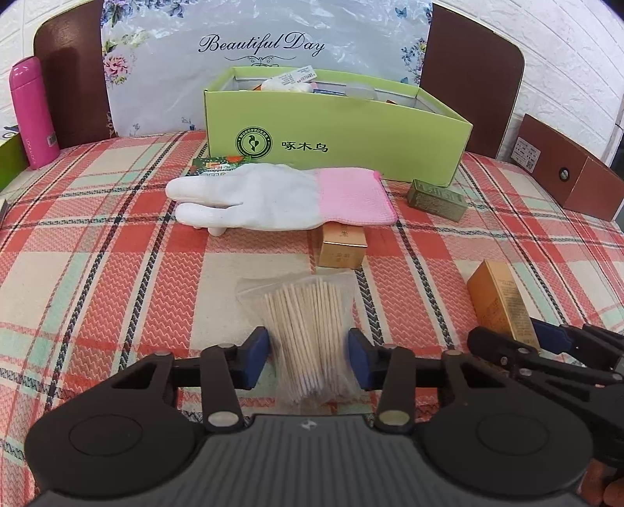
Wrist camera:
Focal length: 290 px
The breadth of the small gold box near (341, 246) is about 1.3 in.
Of the green open box near (351, 144) and the floral bag near (265, 51), the shallower in depth is the green open box.
The z-distance from the camera to the small gold box near (341, 246) is 7.6 in.
The estimated depth of the olive box near (437, 199) from the camera is 10.4 in.
